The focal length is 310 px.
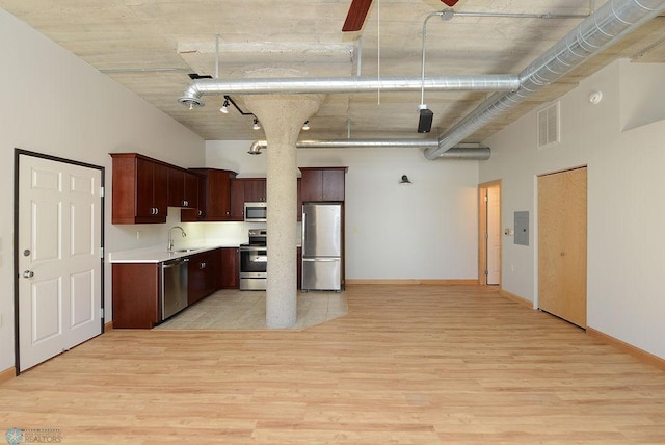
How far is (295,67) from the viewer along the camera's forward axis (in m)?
3.49

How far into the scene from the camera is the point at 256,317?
14.6 ft

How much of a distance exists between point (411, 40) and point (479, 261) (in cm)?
518

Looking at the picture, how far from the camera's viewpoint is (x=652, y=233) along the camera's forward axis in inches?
122

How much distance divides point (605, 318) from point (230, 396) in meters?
4.20

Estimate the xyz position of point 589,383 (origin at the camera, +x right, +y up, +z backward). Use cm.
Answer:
(227, -142, -272)

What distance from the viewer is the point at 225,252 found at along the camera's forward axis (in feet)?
20.6

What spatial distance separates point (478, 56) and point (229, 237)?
5561 millimetres

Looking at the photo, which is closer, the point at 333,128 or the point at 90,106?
the point at 90,106

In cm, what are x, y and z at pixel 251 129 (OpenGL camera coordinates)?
(-158, 183, -606)

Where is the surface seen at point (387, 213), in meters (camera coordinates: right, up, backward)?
(1.21, 0.20, -6.85)

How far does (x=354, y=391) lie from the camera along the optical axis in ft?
8.49

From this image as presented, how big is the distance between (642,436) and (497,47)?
348 centimetres

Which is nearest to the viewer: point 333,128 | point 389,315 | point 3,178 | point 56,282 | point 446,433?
point 446,433

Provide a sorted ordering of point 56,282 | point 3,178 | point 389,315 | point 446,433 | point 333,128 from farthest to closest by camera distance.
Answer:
point 333,128 → point 389,315 → point 56,282 → point 3,178 → point 446,433

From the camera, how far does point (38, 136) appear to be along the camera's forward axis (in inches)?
119

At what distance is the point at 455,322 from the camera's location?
4316mm

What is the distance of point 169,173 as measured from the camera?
4762mm

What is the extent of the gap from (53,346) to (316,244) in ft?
12.7

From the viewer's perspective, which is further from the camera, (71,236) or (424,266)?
(424,266)

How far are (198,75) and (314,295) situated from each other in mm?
3954

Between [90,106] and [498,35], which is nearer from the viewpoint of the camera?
[498,35]

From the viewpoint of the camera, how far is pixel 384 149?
6789 mm
